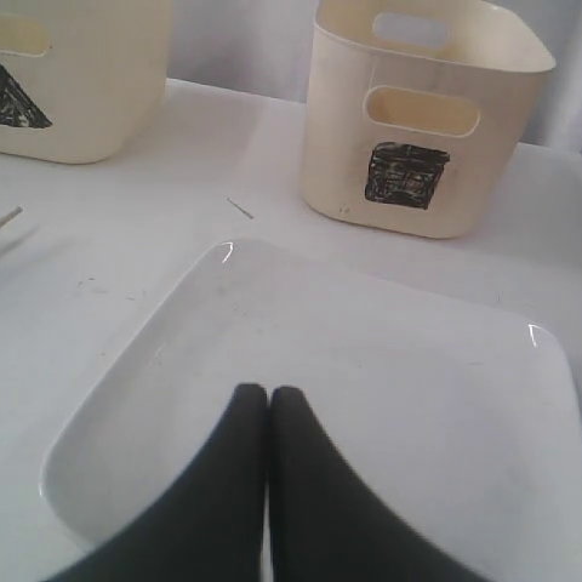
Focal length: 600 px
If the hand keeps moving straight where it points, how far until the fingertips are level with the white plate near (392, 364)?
about 22.4 cm

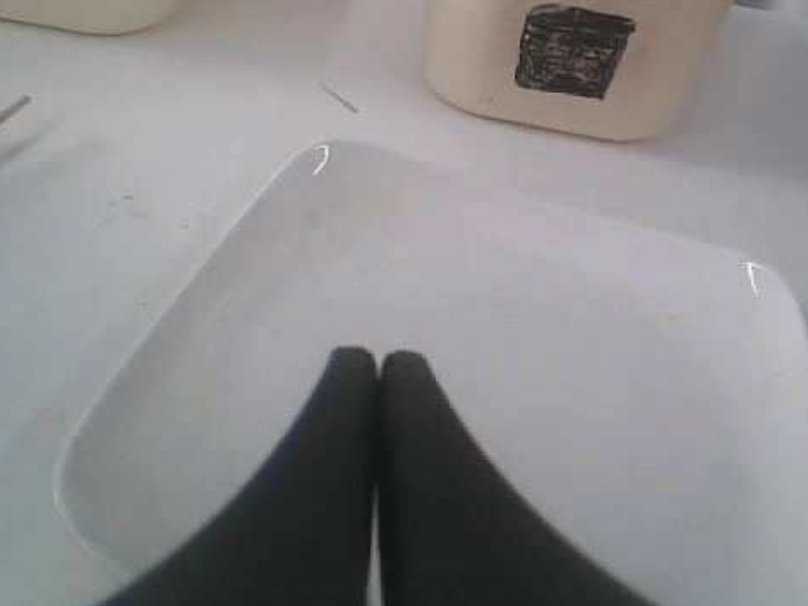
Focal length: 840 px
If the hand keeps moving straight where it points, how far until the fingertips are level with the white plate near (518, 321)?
about 22.2 cm

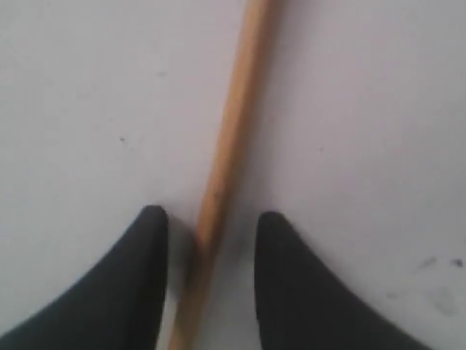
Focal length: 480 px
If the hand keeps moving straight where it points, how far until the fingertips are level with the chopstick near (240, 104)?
about 1.2 cm

